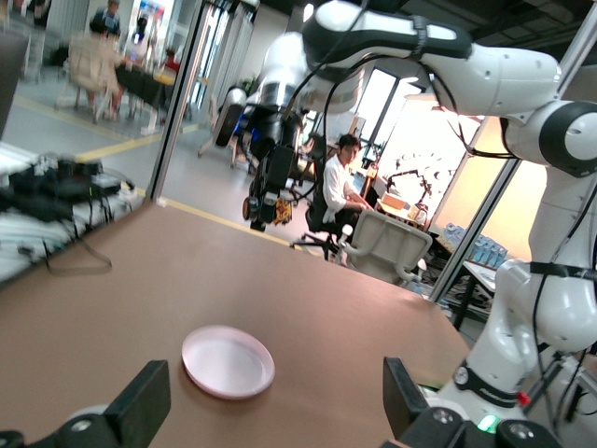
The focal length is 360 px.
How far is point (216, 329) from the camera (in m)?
0.783
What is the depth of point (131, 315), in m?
0.758
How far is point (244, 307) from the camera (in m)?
0.938
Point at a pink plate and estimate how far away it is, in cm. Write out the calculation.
Pixel: (227, 362)
Edge pixels: (182, 362), (273, 362)
Size in the image = 273 − 182 = 91 px
Physical size ≈ 18.5 cm
Depth = focal length × physical size / size in the image = 360 × 18.5 / 91 = 73.2 cm
